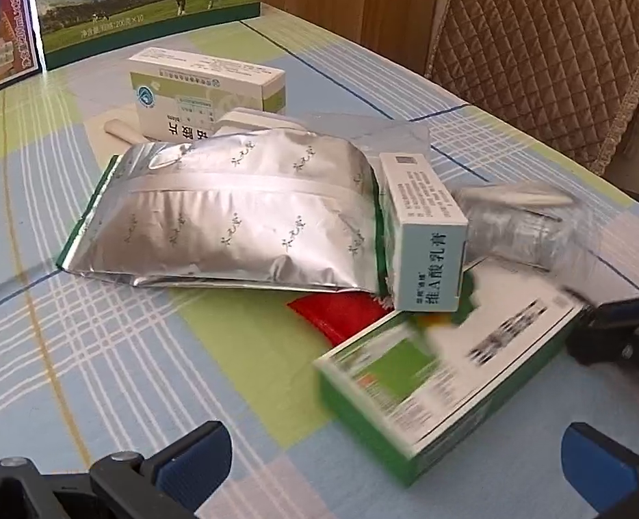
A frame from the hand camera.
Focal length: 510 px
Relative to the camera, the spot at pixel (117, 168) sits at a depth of 29.4cm.
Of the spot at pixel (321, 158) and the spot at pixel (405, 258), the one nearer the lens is the spot at pixel (405, 258).
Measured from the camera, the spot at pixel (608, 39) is 64.3cm away.
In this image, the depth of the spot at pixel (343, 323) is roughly 23.1cm.
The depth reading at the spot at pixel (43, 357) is 23.5cm.
